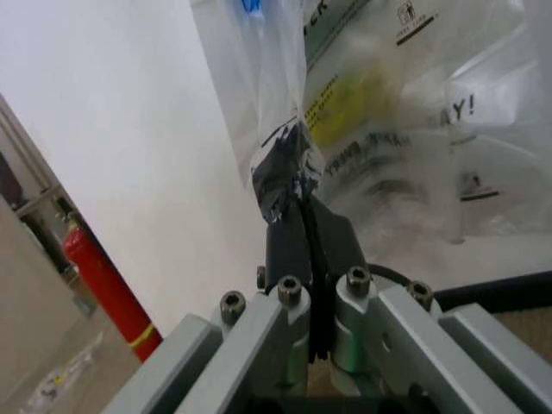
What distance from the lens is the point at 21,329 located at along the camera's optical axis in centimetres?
165.0

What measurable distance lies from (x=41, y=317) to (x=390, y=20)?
86.30 inches

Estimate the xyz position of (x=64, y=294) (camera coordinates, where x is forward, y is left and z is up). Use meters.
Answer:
(1.794, 1.340, -0.412)

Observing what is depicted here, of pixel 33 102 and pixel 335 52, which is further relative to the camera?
pixel 33 102

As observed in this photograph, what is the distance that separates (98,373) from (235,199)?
1.007 m

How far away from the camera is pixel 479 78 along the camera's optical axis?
271mm

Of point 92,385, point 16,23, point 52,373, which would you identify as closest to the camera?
point 16,23

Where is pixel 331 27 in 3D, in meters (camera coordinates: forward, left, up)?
(0.363, -0.079, 0.179)

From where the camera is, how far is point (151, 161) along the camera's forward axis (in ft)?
2.063

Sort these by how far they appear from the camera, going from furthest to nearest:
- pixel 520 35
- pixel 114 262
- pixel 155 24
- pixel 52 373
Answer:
pixel 52 373 → pixel 114 262 → pixel 155 24 → pixel 520 35

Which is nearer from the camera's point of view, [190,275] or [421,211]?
[421,211]

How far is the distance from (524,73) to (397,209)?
207 millimetres

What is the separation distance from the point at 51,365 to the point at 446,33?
2025 millimetres

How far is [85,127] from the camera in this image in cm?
66.1

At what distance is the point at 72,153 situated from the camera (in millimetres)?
720

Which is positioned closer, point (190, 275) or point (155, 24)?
point (155, 24)

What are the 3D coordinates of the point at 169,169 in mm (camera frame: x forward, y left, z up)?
(618, 226, 66)

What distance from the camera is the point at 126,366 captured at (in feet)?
3.508

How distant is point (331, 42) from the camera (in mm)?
372

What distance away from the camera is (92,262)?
0.869 m

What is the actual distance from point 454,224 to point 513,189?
0.073 m

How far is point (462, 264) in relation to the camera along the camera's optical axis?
18.51 inches

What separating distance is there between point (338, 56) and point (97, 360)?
4.573ft
